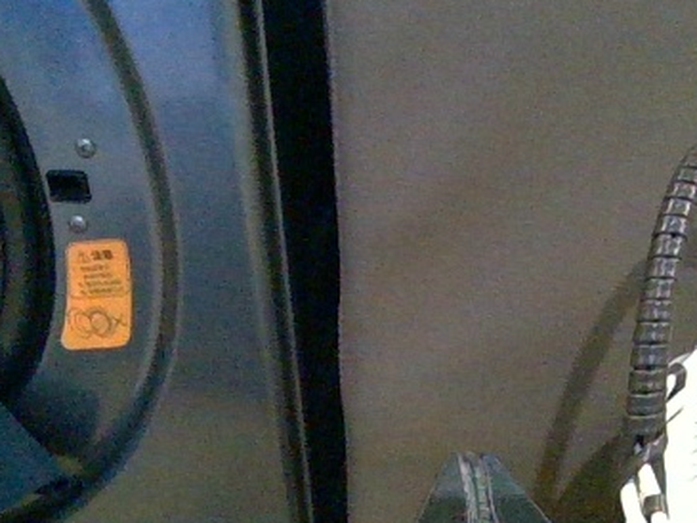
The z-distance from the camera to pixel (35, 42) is 326 mm.
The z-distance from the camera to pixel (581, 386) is 383 mm.
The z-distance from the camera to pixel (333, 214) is 392 mm.
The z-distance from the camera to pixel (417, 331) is 387 mm.
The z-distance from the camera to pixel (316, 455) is 439 mm.
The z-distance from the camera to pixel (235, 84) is 322 mm.
